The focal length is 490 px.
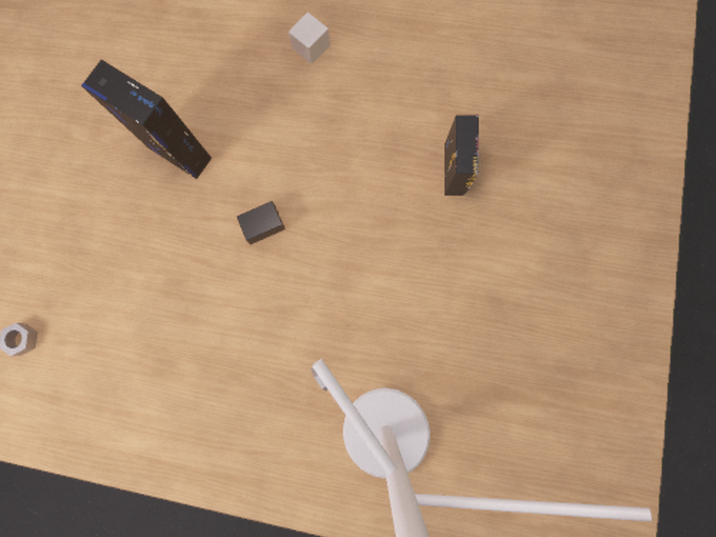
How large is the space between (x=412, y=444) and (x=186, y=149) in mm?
463

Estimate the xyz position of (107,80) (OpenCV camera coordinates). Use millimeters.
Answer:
(-273, -206, 512)

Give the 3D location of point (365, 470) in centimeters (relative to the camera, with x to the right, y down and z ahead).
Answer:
(0.8, 24.6, 59.6)

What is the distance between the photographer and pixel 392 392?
0.61 metres

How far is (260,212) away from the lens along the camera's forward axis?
0.64 metres

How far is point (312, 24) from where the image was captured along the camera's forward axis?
2.179 ft

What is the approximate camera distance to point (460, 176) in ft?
1.93

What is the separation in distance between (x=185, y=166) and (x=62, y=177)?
0.21 m

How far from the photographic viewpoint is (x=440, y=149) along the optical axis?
26.52 inches

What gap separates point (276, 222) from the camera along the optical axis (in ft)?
2.08

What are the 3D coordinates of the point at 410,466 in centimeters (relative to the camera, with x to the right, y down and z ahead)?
(6.3, 23.8, 59.5)

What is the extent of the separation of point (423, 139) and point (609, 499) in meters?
0.50

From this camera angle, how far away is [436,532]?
1.956 feet

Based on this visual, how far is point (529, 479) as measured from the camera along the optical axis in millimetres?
605

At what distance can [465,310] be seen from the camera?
63.8cm
